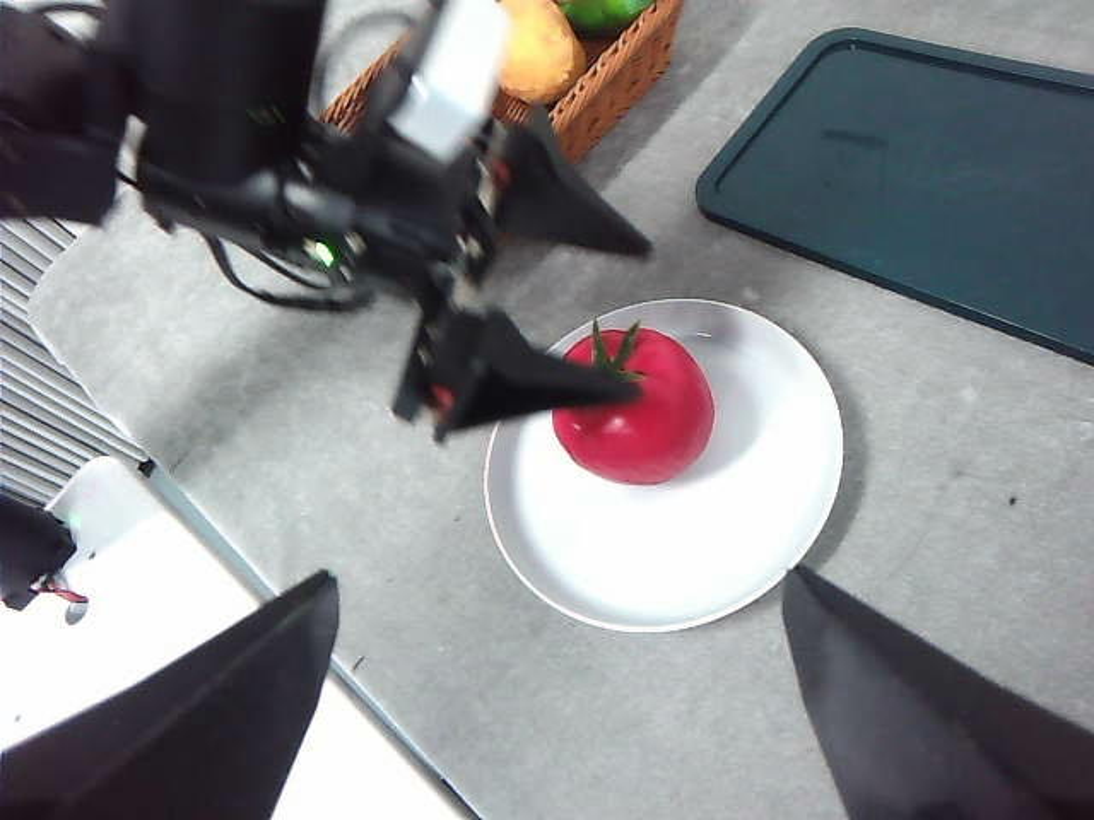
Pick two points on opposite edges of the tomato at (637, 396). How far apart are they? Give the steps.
Real span: about 7.6 cm
Endpoints: (618, 483), (653, 329)
Span in pixels = sqrt((653 - 618)^2 + (483 - 329)^2) = 158 px
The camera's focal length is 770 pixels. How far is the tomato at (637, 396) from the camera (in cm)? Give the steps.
Depth = focal length * real span / span in pixels = 770 * 7.6 / 158 = 37.0 cm
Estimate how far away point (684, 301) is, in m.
0.427
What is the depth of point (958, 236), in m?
0.403
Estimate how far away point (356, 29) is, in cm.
73.6
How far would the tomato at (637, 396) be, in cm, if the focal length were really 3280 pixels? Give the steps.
Depth = focal length * real span / span in pixels = 3280 * 7.6 / 158 = 157.8 cm
